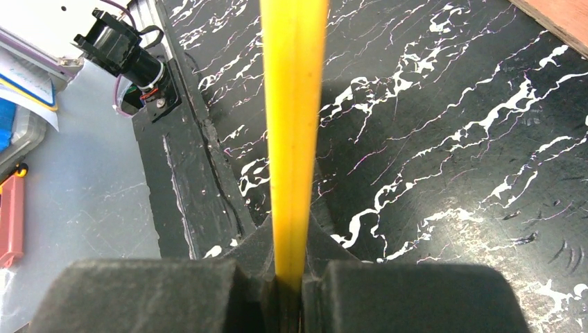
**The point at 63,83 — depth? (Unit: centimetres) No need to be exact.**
77 cm

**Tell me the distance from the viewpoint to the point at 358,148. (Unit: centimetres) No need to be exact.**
35 cm

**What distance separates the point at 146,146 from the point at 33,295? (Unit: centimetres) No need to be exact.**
33 cm

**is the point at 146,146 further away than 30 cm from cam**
Yes

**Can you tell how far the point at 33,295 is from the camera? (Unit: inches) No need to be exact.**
21 in

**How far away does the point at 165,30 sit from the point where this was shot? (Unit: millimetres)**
629 mm

